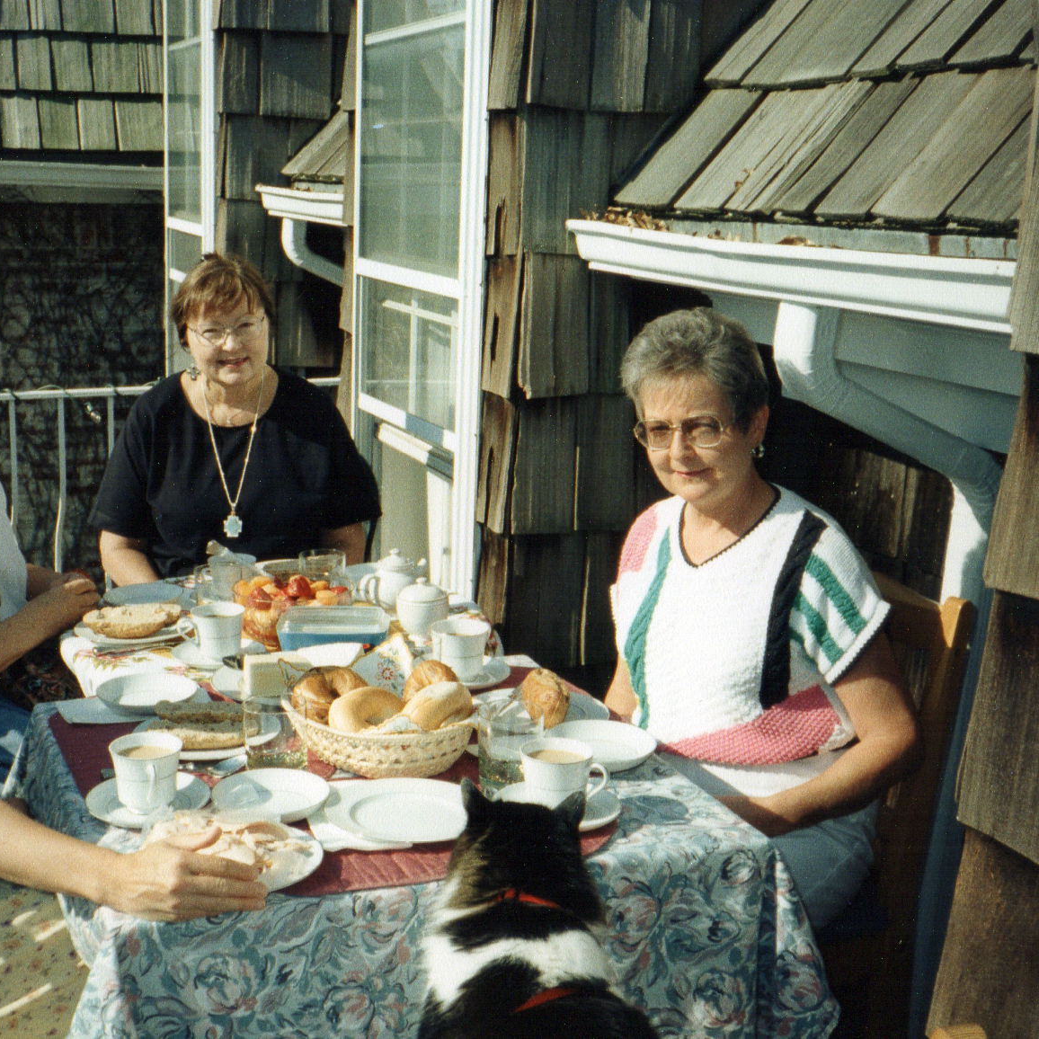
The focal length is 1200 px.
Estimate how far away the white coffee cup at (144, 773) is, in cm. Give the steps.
Opposite edges: (145, 731), (145, 815)
Real size ≈ 12.8 cm
Size in pixels = 815 - 731 = 84 px
Depth = focal length × real size / size in pixels = 1200 × 12.8 / 84 = 182.9 cm
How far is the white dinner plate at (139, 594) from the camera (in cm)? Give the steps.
Opposite edges: (104, 594), (185, 591)
Real size ≈ 21.4 cm
Size in pixels = √((185 - 104)² + (594 - 591)²) = 81 px
Depth = focal length × real size / size in pixels = 1200 × 21.4 / 81 = 317.0 cm
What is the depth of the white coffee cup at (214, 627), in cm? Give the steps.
Opposite edges: (217, 601), (217, 660)
Real size ≈ 12.7 cm
Size in pixels = 660 - 601 = 59 px
Depth = focal length × real size / size in pixels = 1200 × 12.7 / 59 = 258.3 cm
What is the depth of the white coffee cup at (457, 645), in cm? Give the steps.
Opposite edges: (464, 616), (464, 682)
Real size ≈ 13.5 cm
Size in pixels = 682 - 616 = 66 px
Depth = focal length × real size / size in pixels = 1200 × 13.5 / 66 = 245.5 cm
